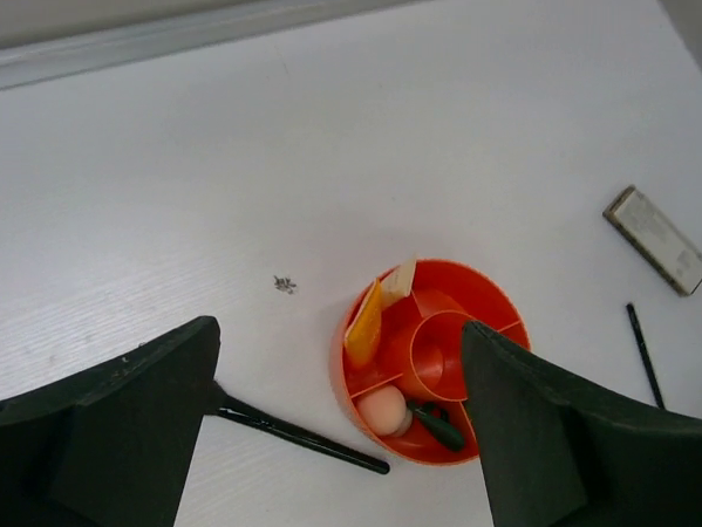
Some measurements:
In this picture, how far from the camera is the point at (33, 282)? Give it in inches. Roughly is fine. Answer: 15 inches.
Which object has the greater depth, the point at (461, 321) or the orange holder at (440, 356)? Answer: The orange holder at (440, 356).
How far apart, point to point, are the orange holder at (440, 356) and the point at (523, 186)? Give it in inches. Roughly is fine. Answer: 9 inches.
